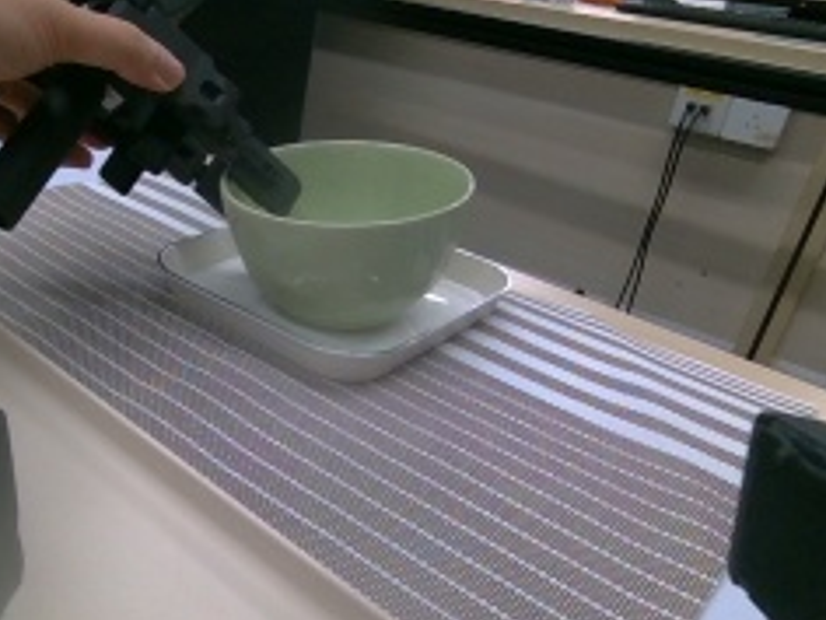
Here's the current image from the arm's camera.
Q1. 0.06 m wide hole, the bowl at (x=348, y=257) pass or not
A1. Nope.

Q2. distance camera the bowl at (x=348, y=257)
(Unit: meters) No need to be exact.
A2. 0.33 m.

